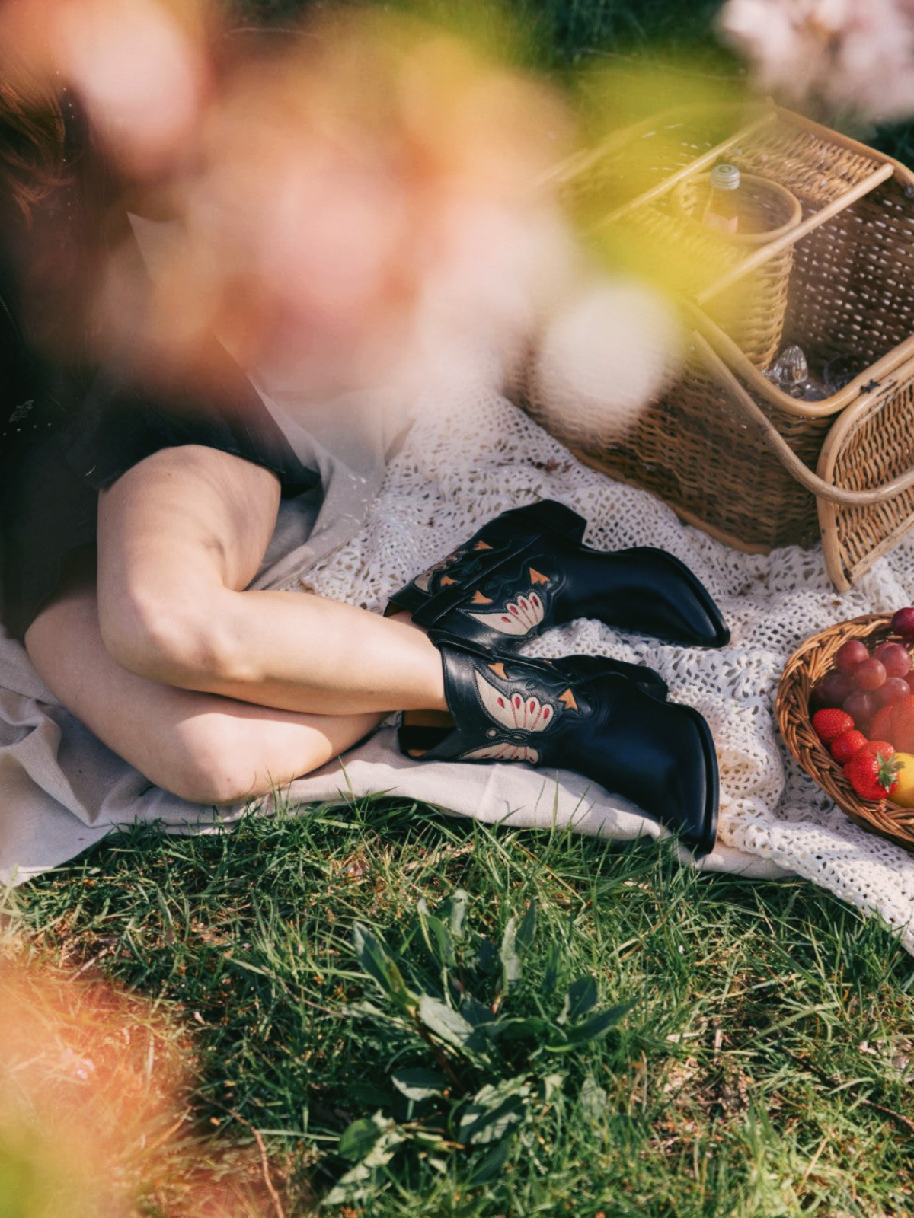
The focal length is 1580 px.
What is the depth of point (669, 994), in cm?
112.7
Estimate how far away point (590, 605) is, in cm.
138.3
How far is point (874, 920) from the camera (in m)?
1.164
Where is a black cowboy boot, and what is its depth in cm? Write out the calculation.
Position in the image: (557, 586)
Edge pixels: (401, 588), (713, 601)
Size in the image = √((713 − 401)² + (601 − 588)²) = 312 px
Actual size ≈ 27.0 cm
Distance = focal length × actual size / size in the image = 1580 × 27.0 / 312 = 136.7 cm
